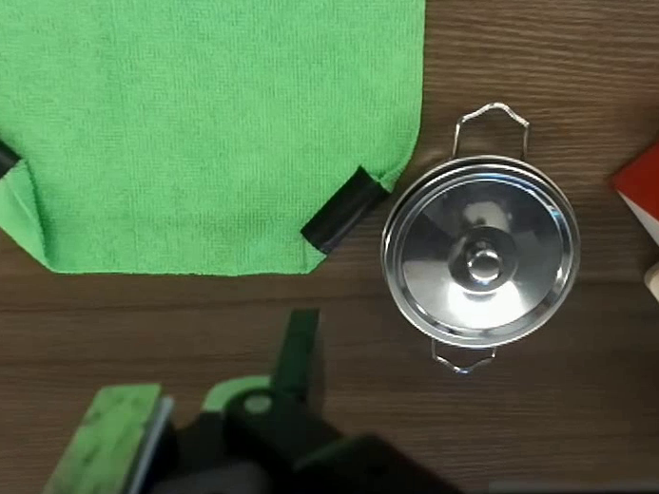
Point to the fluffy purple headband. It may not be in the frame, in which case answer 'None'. None
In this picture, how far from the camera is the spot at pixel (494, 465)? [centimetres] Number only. 43.5
